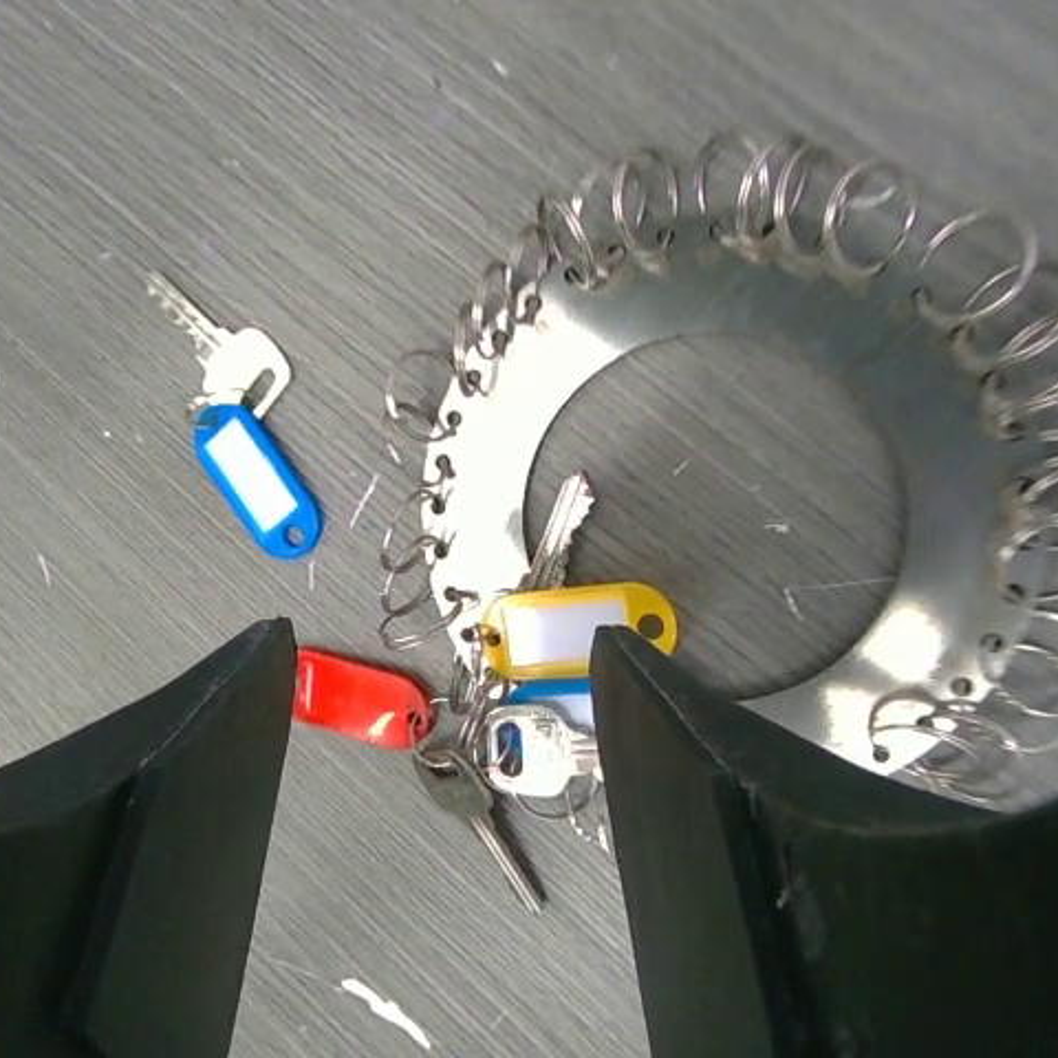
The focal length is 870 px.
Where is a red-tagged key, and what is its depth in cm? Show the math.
Location: (369, 704)
Edge pixels: (350, 737), (372, 665)
Apparent span = √((372 − 350)² + (737 − 665)²) = 75 px
True span ≈ 2.2 cm
Depth = focal length × true span / apparent span = 870 × 2.2 / 75 = 25.5 cm
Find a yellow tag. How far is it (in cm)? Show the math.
Location: (536, 629)
Edge pixels: (485, 642), (676, 620)
Apparent span = √((676 − 485)² + (642 − 620)²) = 192 px
True span ≈ 4.7 cm
Depth = focal length × true span / apparent span = 870 × 4.7 / 192 = 21.3 cm
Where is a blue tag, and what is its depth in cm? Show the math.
Location: (236, 450)
Edge pixels: (206, 409), (308, 552)
Apparent span = √((308 − 206)² + (552 − 409)²) = 176 px
True span ≈ 4.9 cm
Depth = focal length × true span / apparent span = 870 × 4.9 / 176 = 24.2 cm
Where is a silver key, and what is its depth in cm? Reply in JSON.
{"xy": [452, 783], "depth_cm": 23.5}
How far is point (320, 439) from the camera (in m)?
0.235
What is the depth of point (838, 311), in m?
0.188
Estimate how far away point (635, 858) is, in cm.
11.7
